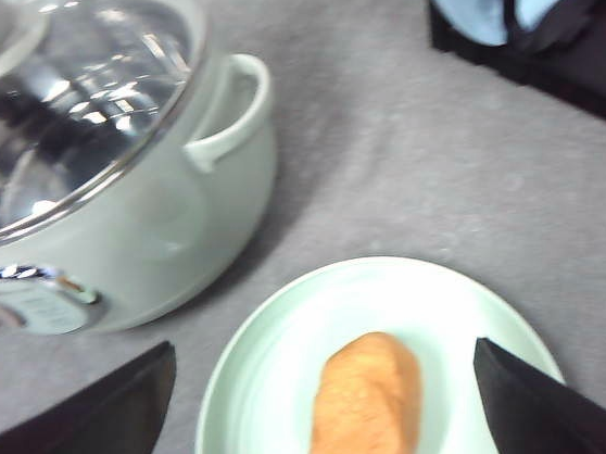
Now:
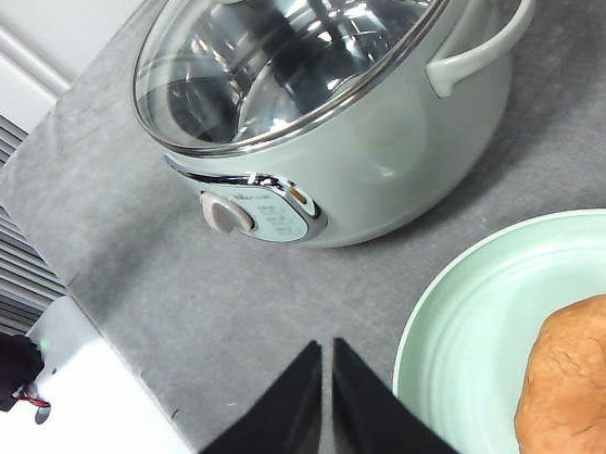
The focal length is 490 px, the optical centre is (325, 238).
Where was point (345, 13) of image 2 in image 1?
[113, 94]
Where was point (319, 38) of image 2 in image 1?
[86, 119]
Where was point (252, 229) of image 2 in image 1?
[21, 326]
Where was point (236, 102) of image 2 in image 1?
out of view
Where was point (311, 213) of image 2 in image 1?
[88, 299]
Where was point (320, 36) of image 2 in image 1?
[87, 116]
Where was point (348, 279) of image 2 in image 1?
hidden
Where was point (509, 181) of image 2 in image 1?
[289, 241]
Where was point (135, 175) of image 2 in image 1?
out of view
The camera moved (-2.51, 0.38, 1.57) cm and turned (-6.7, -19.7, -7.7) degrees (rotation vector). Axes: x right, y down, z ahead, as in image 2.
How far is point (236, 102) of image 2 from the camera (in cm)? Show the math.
In image 1: out of view, so can't triangulate
Estimated depth ≈ 42.4 cm
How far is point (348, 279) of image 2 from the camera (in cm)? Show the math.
In image 1: hidden, so can't triangulate
Estimated depth ≈ 36.1 cm
